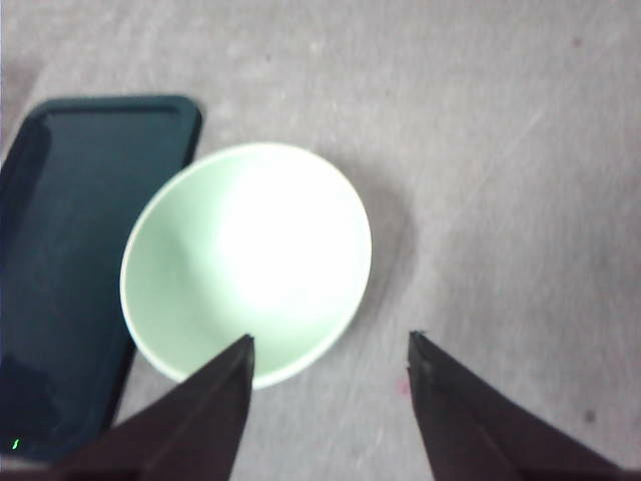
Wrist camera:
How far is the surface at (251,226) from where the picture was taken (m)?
0.305 m
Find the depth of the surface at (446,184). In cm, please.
28.8 cm
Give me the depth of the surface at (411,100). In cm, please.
31.9 cm
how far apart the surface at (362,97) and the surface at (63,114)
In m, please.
0.247 m
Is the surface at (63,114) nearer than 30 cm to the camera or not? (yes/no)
no
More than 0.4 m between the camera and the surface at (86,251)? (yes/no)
no
